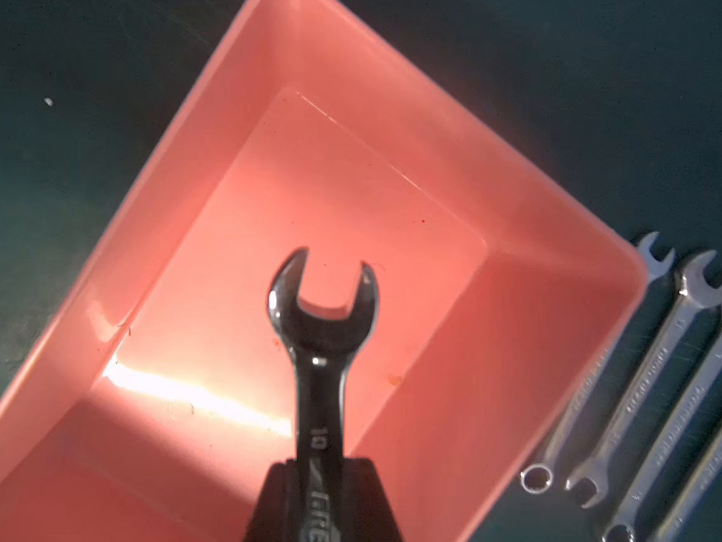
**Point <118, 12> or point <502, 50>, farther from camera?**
point <502, 50>

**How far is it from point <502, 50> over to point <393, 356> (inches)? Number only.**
6.2

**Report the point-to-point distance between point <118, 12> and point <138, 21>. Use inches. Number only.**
0.4

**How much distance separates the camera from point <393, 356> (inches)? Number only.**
8.9

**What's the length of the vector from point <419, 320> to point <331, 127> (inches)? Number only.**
4.1

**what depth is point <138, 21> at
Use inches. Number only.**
7.2

